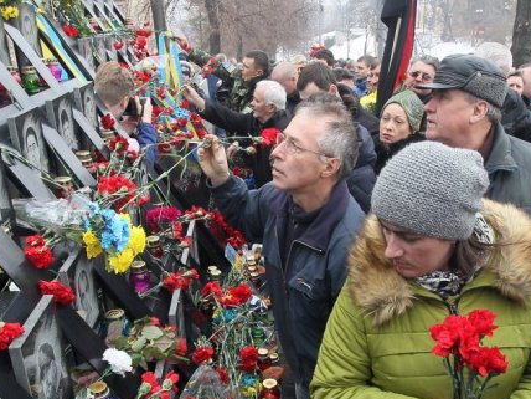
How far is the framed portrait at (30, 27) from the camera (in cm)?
384.4
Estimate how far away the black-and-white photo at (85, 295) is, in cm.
235.4
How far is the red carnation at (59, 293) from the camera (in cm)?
202.0
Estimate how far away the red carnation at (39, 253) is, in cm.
212.7
